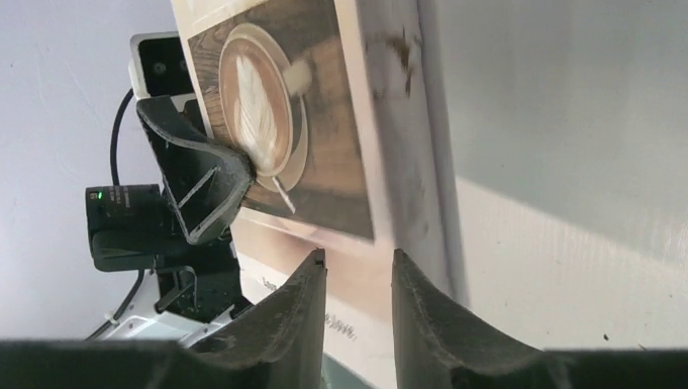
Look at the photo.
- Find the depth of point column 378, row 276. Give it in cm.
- 16 centimetres, roughly.
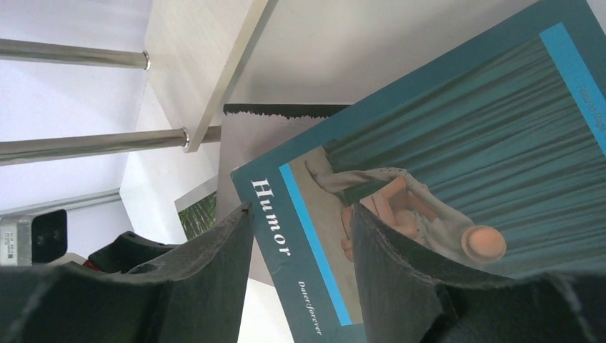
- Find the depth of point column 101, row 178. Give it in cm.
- 89 centimetres, roughly.
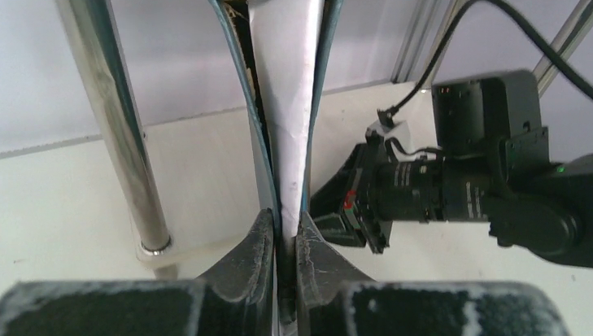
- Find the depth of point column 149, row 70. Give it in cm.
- 52 centimetres, roughly.
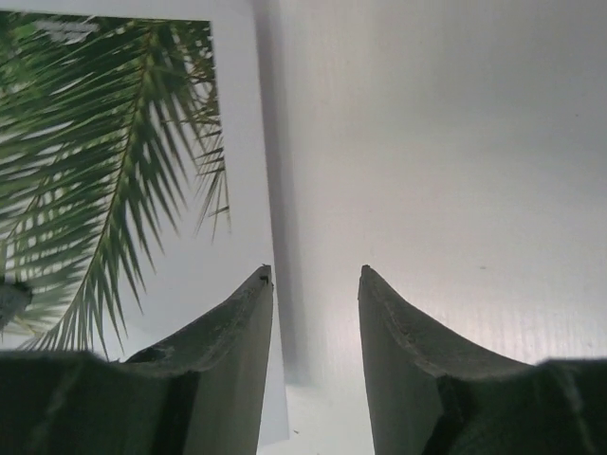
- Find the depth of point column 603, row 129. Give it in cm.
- 16 centimetres, roughly.
